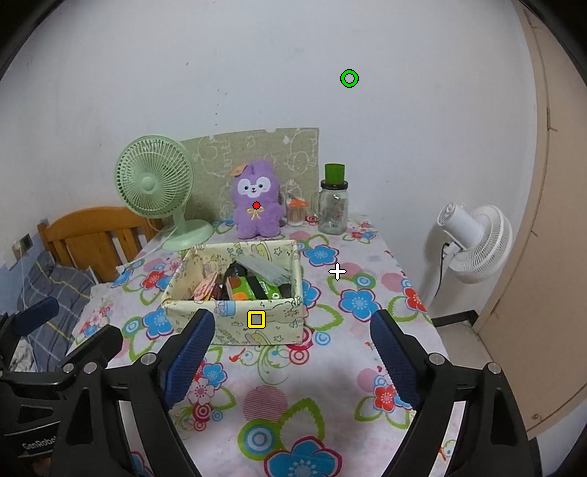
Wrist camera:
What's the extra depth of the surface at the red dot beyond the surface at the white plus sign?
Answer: 11.2 cm.
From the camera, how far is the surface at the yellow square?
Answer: 28.1 cm.
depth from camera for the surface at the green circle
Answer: 50.0 cm.
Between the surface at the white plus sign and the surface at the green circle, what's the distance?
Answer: 55.1 cm.
